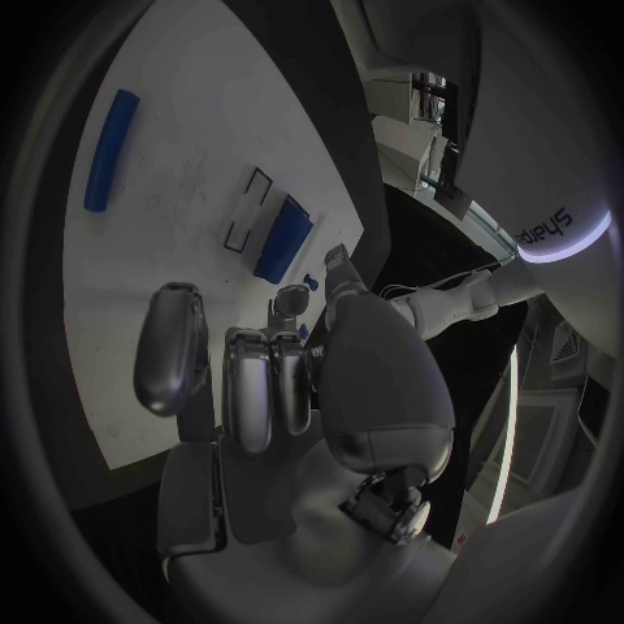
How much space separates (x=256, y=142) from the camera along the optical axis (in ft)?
0.352

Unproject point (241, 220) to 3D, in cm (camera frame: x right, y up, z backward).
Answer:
(-5.2, 5.7, -12.5)

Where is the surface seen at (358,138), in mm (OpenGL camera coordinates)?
(68, 186, -187)

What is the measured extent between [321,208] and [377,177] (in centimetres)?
16.7

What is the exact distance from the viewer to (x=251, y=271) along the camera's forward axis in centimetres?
17.2

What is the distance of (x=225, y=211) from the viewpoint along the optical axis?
120 millimetres

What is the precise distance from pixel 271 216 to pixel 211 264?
61 millimetres

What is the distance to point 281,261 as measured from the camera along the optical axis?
16.0 centimetres

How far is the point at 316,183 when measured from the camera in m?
0.177

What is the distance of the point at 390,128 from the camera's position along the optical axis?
101.0 centimetres

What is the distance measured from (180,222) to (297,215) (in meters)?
0.094

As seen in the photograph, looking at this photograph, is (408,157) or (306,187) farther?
(408,157)

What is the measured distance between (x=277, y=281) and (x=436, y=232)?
4.582 feet

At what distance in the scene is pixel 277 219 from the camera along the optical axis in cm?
14.5

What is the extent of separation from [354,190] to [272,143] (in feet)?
0.536

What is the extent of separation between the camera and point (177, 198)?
87mm

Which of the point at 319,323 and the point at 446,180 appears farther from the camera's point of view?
the point at 446,180

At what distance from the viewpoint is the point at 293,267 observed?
220mm

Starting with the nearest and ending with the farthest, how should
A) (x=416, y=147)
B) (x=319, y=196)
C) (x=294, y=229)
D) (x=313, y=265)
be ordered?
(x=294, y=229) → (x=319, y=196) → (x=313, y=265) → (x=416, y=147)

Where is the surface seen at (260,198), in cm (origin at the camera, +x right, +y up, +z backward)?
(-3.7, 7.3, -12.7)

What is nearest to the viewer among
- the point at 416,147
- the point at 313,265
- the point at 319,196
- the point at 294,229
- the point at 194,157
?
the point at 194,157

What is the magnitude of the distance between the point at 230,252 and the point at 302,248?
0.313 ft

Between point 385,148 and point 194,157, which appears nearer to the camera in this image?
point 194,157
